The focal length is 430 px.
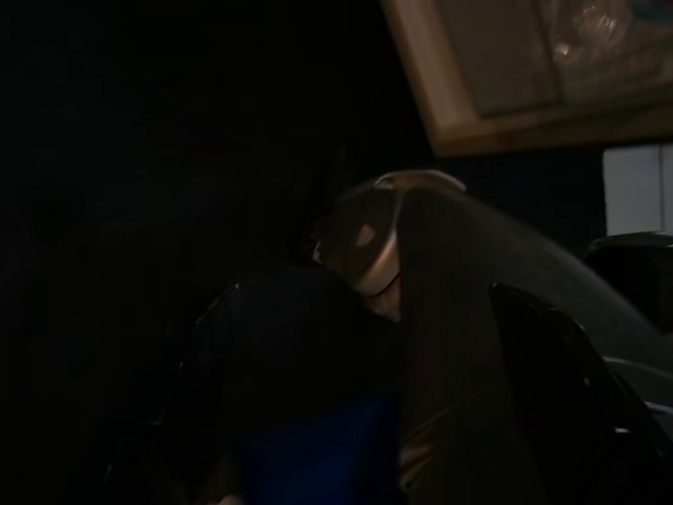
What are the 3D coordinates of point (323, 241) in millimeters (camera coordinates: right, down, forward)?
(-20, -11, 529)

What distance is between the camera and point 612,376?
76 mm

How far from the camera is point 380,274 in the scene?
1.103 feet

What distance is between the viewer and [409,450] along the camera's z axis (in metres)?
0.126

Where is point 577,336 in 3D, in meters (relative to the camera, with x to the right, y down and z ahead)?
(0.047, 0.017, 0.084)

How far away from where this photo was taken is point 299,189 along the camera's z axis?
0.622 m

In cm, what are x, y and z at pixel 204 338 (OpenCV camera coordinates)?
(-2.8, 1.8, 8.8)

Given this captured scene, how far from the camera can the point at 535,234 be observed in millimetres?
199

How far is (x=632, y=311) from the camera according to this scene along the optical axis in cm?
15.0

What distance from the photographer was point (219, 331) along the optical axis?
98 mm

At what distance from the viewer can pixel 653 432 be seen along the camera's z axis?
0.067m

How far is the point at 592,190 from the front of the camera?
78.8 cm
